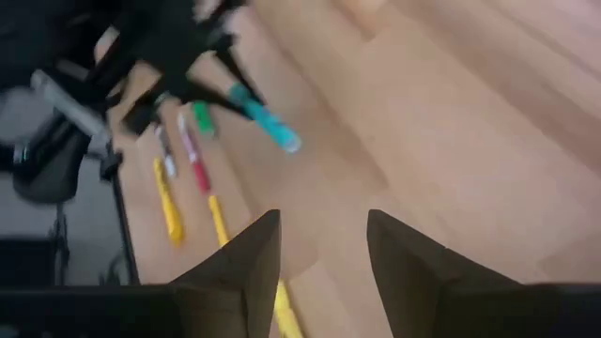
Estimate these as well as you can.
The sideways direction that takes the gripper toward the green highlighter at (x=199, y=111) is left.
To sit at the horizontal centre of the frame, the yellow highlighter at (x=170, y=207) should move right.
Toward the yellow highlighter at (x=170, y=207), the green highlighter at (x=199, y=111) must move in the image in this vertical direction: down.
